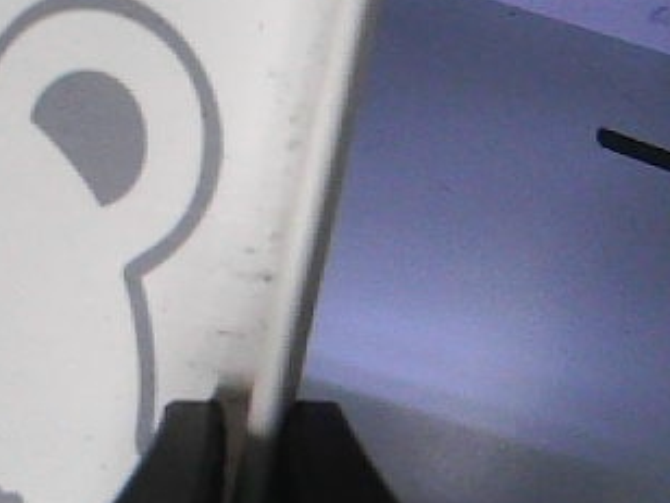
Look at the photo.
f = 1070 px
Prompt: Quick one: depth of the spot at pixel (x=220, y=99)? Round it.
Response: 12 cm

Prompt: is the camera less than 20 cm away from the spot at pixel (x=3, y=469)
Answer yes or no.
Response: yes

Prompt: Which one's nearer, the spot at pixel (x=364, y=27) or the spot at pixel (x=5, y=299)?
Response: the spot at pixel (x=364, y=27)

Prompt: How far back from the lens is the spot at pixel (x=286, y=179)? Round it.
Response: 12 cm

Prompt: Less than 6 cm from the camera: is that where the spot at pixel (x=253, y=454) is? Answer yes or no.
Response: no

